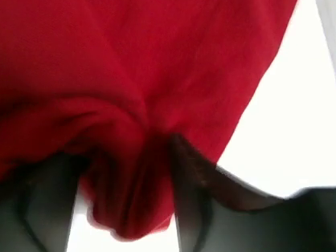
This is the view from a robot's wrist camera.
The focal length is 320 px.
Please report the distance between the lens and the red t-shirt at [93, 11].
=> 0.120 m
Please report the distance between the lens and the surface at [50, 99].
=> 0.111 m
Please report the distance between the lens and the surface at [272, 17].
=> 0.172 m
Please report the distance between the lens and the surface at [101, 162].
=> 0.136 m
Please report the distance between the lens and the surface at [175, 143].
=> 0.127 m
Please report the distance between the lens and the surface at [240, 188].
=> 0.086 m
